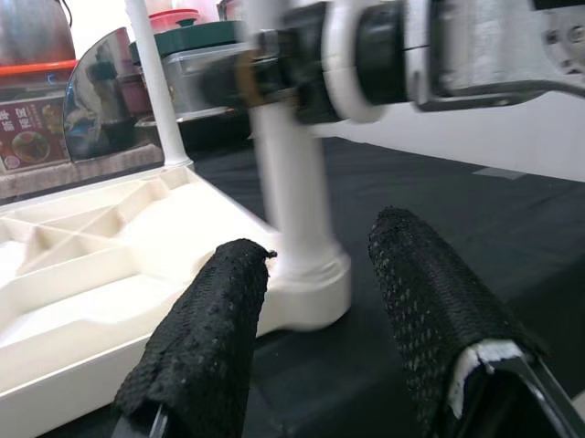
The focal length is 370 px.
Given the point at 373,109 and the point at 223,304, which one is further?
the point at 373,109

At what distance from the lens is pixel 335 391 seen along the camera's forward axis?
0.697 feet

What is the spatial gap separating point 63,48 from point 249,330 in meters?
1.208

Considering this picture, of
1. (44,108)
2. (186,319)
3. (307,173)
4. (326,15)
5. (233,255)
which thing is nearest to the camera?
(186,319)

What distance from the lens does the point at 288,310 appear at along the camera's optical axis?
25.5 centimetres

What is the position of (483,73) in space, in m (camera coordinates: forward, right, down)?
(0.148, 0.075, -0.058)

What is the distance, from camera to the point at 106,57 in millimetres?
1058

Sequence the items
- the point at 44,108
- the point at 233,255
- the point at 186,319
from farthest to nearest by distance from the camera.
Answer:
the point at 44,108 > the point at 233,255 > the point at 186,319

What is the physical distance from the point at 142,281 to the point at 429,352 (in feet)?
1.011

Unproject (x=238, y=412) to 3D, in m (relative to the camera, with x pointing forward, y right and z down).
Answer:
(0.066, -0.010, 0.035)

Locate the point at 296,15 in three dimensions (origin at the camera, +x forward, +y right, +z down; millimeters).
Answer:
(182, 0, -99)

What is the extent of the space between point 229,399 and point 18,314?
0.312 meters

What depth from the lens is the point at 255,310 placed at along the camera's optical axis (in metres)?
0.079

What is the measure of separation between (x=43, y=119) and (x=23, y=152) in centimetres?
10.4

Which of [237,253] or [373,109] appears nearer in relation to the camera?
[237,253]

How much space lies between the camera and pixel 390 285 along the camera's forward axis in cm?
8.3

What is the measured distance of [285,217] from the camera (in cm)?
23.8

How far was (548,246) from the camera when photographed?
0.327m

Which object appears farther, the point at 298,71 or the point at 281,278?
the point at 281,278

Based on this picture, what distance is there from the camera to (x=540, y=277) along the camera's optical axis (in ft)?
0.954

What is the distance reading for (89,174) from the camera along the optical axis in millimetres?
1045

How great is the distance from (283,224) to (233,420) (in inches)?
7.09

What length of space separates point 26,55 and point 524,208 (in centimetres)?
117.9
